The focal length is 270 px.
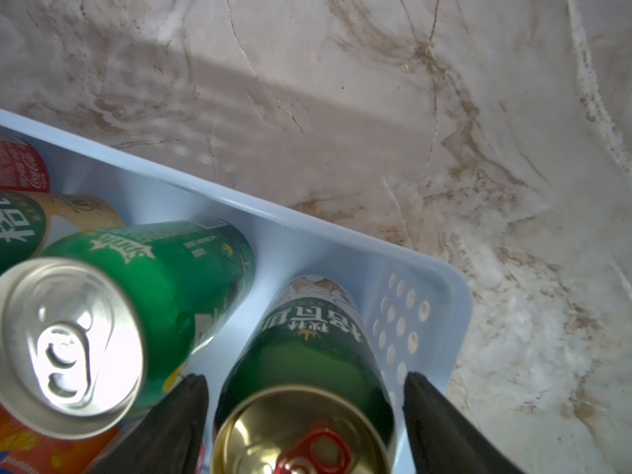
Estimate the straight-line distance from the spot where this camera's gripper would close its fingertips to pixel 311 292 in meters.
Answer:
0.05

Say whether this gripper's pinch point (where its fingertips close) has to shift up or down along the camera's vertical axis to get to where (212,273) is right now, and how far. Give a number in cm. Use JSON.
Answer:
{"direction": "up", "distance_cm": 3.5}

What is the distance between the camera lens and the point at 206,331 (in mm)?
106

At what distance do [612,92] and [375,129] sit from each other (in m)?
0.15

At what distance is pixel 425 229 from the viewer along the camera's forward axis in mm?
187

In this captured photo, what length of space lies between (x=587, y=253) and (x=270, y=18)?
25.7cm

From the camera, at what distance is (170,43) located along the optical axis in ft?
0.59

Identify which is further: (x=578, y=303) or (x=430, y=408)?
(x=578, y=303)

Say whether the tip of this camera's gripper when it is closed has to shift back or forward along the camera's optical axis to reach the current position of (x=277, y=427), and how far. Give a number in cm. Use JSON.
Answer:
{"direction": "back", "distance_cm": 2.0}

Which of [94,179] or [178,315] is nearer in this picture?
[178,315]

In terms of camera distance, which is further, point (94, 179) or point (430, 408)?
point (94, 179)

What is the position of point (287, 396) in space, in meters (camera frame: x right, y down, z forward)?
(-0.008, 0.042, 0.076)

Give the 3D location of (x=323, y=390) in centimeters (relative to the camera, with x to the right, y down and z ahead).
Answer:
(0.2, 4.1, 7.6)

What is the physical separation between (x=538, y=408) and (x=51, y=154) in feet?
1.28

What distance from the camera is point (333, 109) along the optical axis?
0.18 meters

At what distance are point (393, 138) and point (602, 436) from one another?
0.804 feet

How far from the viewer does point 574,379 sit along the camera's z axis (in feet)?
0.64

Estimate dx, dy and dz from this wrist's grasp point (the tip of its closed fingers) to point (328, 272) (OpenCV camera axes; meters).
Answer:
(0.012, -0.027, 0.093)

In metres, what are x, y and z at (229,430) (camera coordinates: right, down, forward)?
(-0.025, 0.052, 0.076)

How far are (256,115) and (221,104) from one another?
0.03m

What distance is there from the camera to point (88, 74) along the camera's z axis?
18.4 centimetres

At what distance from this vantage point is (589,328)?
190 millimetres

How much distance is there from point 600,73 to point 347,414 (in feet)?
0.79

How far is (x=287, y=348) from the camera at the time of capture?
8.8cm

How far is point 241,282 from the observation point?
0.15 meters
